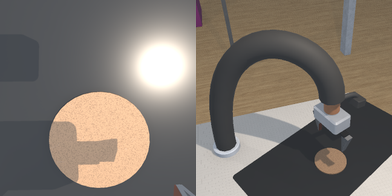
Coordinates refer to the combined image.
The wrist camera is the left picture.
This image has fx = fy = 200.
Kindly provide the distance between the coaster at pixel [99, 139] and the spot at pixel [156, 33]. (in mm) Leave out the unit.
119
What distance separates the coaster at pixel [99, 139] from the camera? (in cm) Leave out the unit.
20.9
